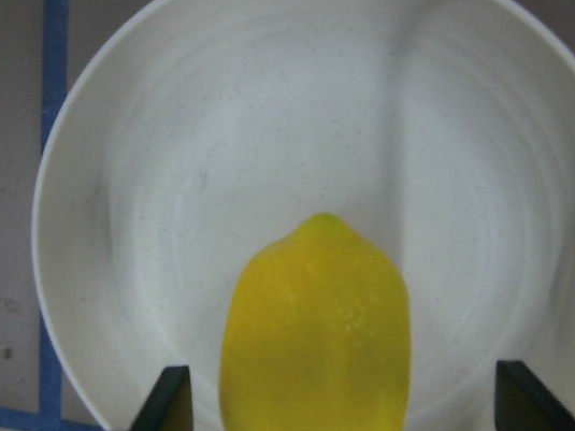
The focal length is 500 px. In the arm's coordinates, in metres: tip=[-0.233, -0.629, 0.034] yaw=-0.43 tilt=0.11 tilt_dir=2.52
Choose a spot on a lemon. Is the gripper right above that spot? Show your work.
Lemon: pixel (318, 333)
Going straight down, the gripper lands at: (339, 374)
Offset right in the image: about -0.005 m
Offset up in the image: about 0.022 m
Image right, in the arm's axes = (cos(yaw), sin(yaw)) = (cos(-0.43), sin(-0.43)) = (0.909, -0.417)
Image up, in the arm's axes = (-sin(yaw), cos(yaw)) = (0.417, 0.909)
Move = offset right * image right + offset up * image up = -0.005 * (0.909, -0.417) + 0.022 * (0.417, 0.909) = (0.005, 0.022) m
Goal = tip + move = (-0.233, -0.629) + (0.005, 0.022) = (-0.228, -0.607) m
Length of the move = sqrt(0.005^2 + 0.022^2) = 0.023 m
Lined up (within 0.02 m)? 0.023 >= 0.02, so no
